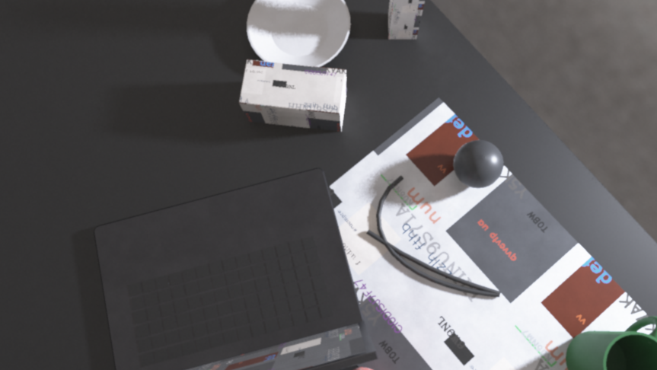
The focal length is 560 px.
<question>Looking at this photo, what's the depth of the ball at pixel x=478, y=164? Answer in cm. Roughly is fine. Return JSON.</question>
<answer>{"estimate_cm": 74}</answer>
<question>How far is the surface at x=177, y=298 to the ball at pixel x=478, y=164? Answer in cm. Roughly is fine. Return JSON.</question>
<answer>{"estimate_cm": 44}</answer>
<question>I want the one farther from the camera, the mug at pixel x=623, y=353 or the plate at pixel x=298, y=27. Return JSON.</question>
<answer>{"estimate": "plate"}</answer>
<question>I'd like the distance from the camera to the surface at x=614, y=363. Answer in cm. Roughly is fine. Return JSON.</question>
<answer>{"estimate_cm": 73}</answer>
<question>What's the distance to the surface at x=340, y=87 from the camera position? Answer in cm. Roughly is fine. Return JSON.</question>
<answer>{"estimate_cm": 76}</answer>
